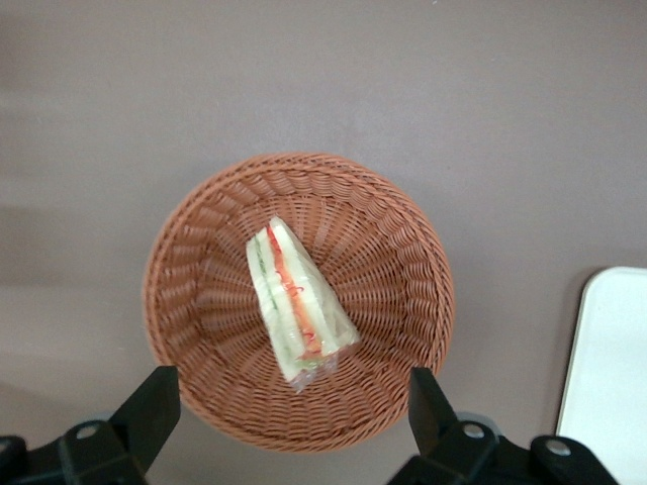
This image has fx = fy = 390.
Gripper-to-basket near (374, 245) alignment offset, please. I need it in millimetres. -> 62 to the right, 16 up
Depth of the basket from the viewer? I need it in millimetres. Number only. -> 397
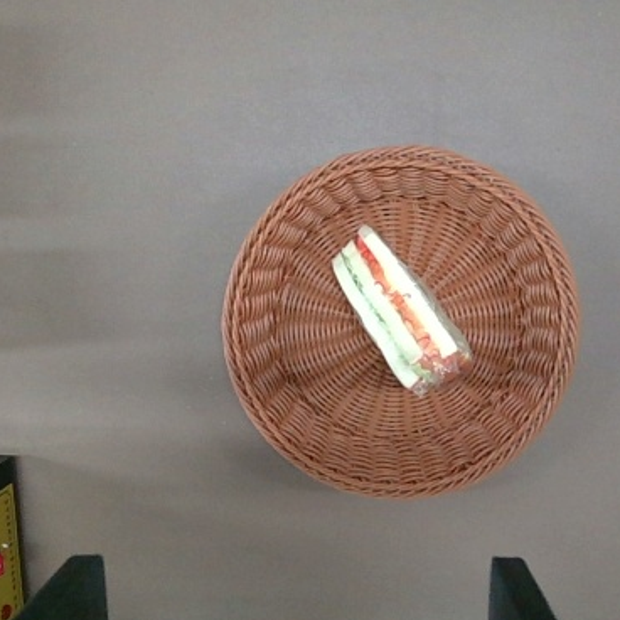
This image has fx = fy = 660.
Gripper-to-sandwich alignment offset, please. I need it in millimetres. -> 66 to the right, 8 up
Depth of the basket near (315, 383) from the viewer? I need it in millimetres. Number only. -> 593
